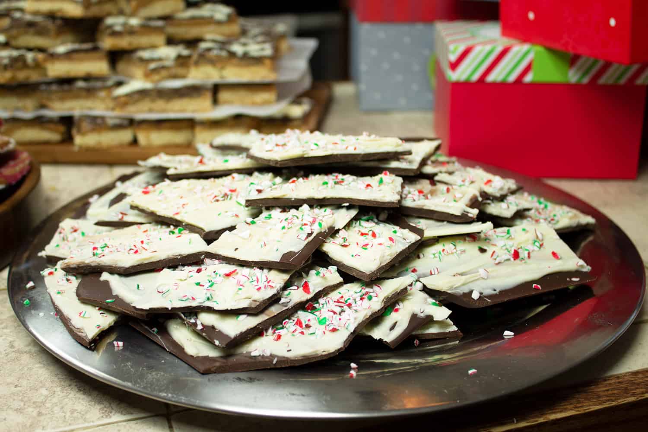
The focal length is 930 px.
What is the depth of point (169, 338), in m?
0.464
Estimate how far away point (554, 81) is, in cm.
69.9
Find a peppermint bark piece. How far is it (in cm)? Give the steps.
Location: (286, 334)
Opposite edges: (176, 355), (405, 293)
Apparent size = √((405 - 176)² + (355 - 293)²) = 237 px
Physical size ≈ 11.6 cm
Depth = focal length × physical size / apparent size = 930 × 11.6 / 237 = 45.5 cm
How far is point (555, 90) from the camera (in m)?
0.702
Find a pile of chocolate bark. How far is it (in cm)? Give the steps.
Location: (302, 246)
Opposite edges: (45, 270), (593, 223)
Apparent size = √((593 - 45)² + (270 - 223)²) = 550 px
Physical size ≈ 29.6 cm
Depth = focal length × physical size / apparent size = 930 × 29.6 / 550 = 50.1 cm
